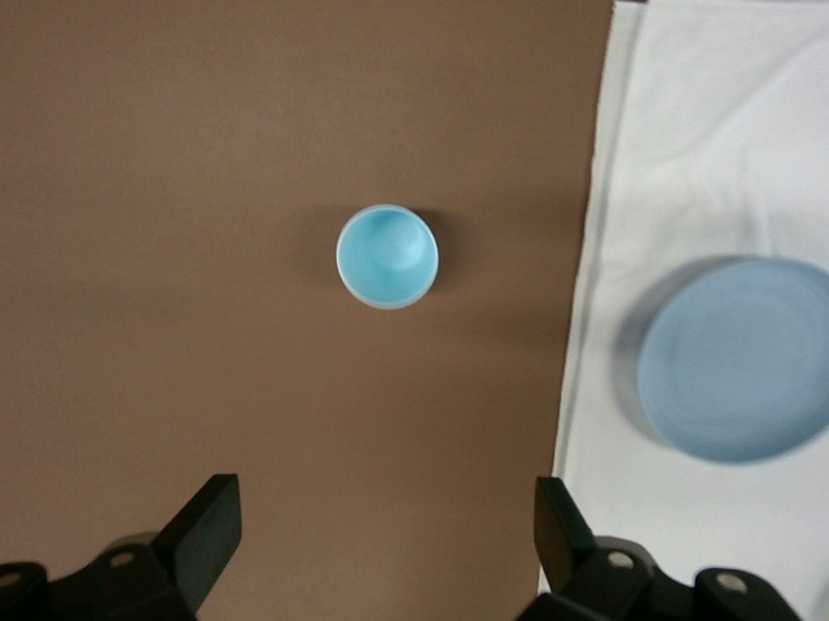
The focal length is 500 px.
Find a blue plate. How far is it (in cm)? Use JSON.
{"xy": [740, 359], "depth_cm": 45.9}
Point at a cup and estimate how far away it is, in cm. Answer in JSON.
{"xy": [387, 256], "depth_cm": 43.3}
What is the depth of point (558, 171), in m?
0.43
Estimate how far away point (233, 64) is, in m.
0.42
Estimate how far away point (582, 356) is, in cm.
47.0
